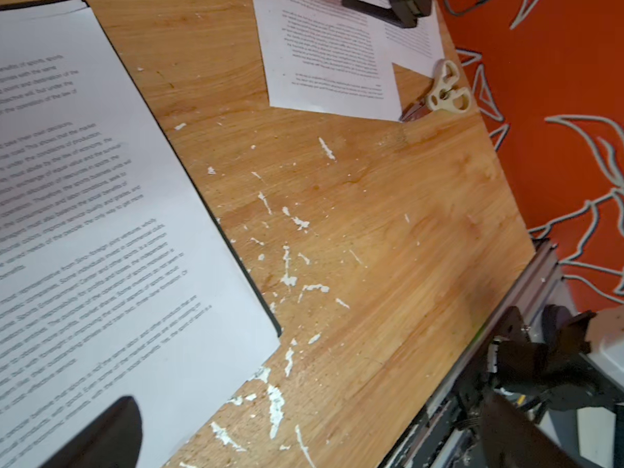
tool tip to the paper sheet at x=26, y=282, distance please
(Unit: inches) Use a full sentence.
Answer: The distance separating the paper sheet at x=26, y=282 from the fingertips is 8.5 in.
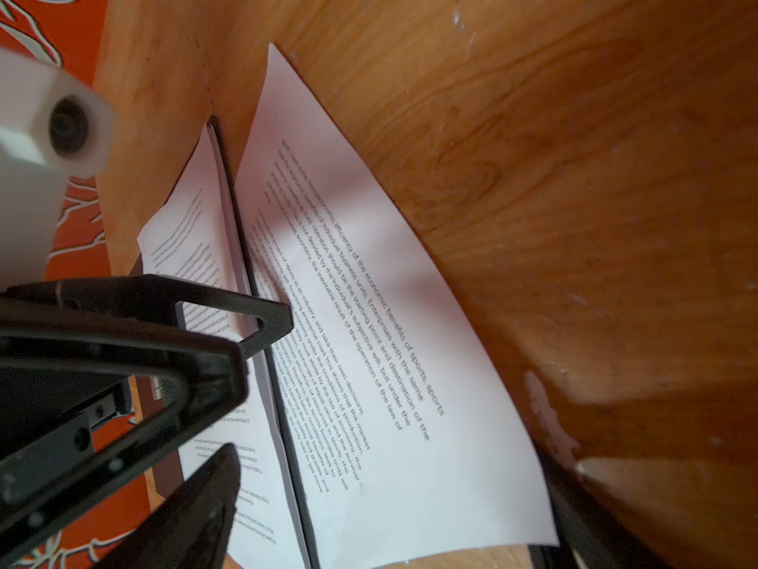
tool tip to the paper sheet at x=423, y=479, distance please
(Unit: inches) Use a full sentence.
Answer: The distance separating the paper sheet at x=423, y=479 from the fingertips is 1.7 in.
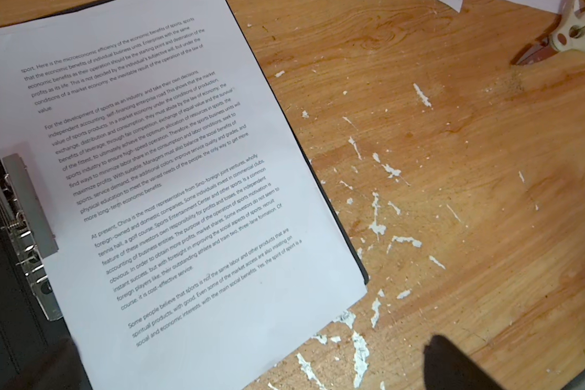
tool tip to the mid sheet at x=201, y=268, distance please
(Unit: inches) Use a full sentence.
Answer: The distance separating the mid sheet at x=201, y=268 from the fingertips is 7.3 in.
